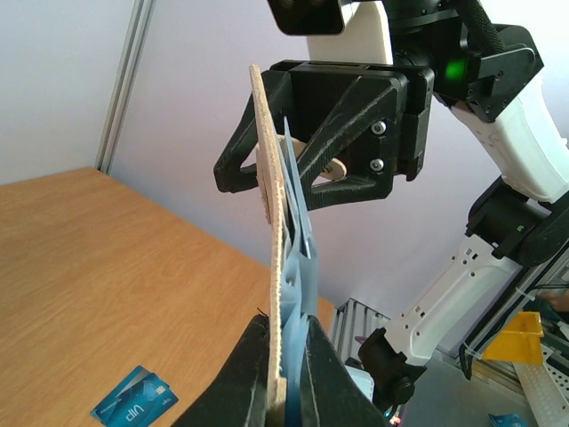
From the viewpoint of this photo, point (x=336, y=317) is thirty-one inches away.
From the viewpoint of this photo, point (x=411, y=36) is ten inches away.
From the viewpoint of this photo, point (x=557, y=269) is twenty-seven inches away.
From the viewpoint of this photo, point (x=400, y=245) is thirty-one inches away.
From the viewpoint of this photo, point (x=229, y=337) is twenty-three inches away.
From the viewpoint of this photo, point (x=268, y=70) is eight inches away.
